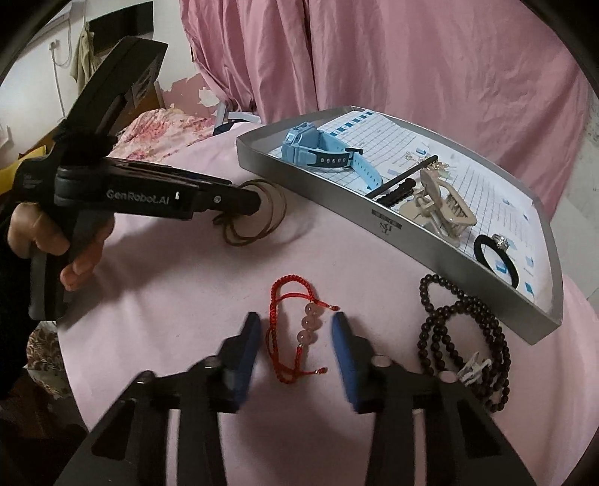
depth of the surface at x=391, y=94:
56.3 centimetres
the surface at x=173, y=260 observed depth:
16.0 centimetres
the surface at x=192, y=128 camera depth:
115.9 centimetres
